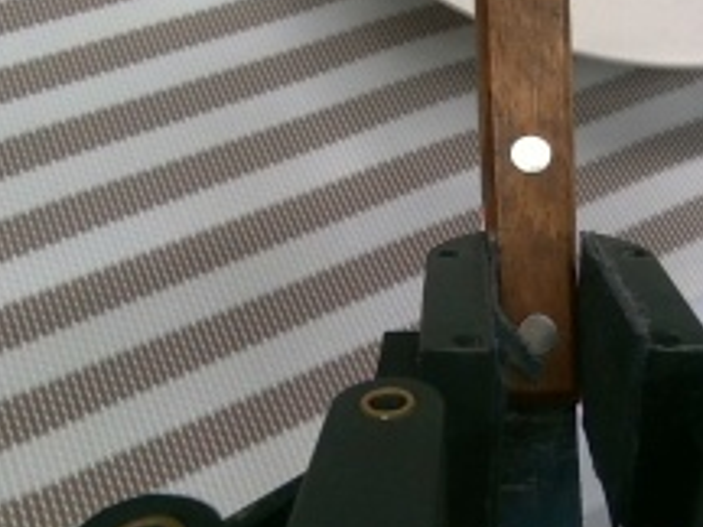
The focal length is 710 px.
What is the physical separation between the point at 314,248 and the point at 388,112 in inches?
1.86

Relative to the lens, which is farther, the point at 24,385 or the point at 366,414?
the point at 24,385

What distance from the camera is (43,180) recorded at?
0.648 feet

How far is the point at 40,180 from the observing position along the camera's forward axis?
19.8 cm

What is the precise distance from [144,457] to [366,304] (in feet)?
0.204

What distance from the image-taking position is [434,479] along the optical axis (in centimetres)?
6.0

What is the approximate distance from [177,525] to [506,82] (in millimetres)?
69

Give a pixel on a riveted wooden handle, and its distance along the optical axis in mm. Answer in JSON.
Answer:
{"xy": [528, 105], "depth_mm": 95}

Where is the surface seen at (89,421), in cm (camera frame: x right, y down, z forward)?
(-5.9, 3.6, 17.2)

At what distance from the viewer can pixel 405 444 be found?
65 mm

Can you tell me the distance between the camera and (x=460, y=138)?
0.200 metres

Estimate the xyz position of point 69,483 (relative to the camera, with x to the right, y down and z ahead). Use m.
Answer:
(-0.062, 0.049, 0.167)

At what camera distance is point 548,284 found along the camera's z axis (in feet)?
0.302

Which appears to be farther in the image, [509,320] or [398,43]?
[398,43]

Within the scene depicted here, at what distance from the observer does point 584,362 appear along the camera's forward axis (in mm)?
89

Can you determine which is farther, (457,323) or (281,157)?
(281,157)

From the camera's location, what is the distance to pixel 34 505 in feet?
0.542

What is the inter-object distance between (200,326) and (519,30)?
11.3cm
